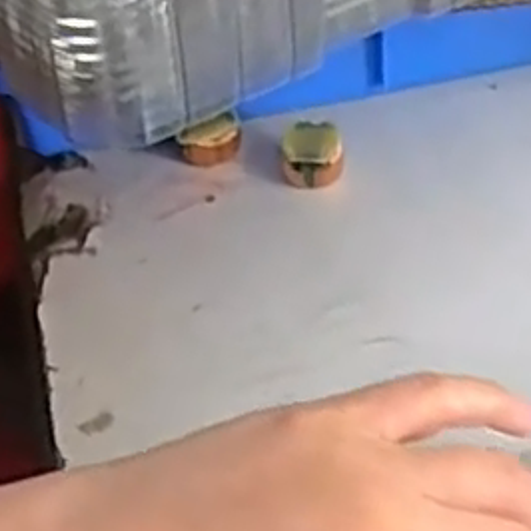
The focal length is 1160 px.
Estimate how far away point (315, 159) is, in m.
0.52
